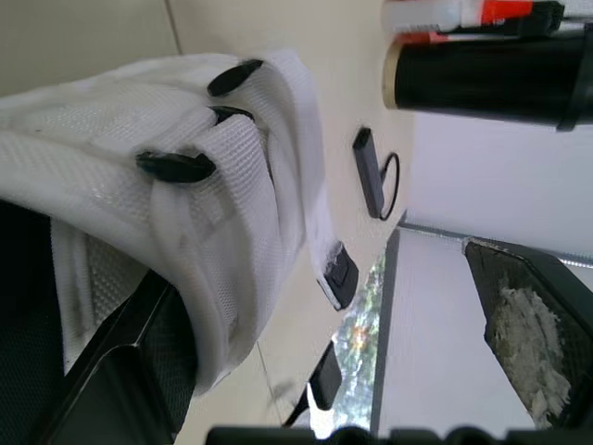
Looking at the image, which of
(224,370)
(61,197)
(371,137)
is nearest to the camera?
(61,197)

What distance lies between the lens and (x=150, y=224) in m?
0.064

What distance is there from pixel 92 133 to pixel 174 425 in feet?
0.191

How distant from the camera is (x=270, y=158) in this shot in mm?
98

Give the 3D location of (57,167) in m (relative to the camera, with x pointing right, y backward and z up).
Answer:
(-0.041, -0.061, 0.010)

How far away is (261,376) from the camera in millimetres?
294

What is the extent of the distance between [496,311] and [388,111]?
1.388 ft

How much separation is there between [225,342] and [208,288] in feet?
0.054

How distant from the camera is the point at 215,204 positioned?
0.227 feet

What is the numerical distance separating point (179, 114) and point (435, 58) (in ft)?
1.241

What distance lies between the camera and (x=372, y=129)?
41.9 cm

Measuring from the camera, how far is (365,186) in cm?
43.0

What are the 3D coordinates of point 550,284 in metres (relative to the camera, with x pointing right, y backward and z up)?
(0.046, -0.065, -0.011)

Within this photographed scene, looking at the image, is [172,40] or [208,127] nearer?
[208,127]

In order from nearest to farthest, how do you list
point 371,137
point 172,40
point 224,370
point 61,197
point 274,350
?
point 61,197 < point 224,370 < point 172,40 < point 274,350 < point 371,137

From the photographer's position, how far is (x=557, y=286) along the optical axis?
0.064 metres

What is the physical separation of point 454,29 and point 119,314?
1.300ft

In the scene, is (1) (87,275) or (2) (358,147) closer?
(1) (87,275)

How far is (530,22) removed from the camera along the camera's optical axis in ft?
1.060

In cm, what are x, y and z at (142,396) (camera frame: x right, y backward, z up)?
(-2.7, -6.3, -3.0)

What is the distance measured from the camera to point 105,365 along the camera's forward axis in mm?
56

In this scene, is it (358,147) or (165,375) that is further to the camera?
(358,147)
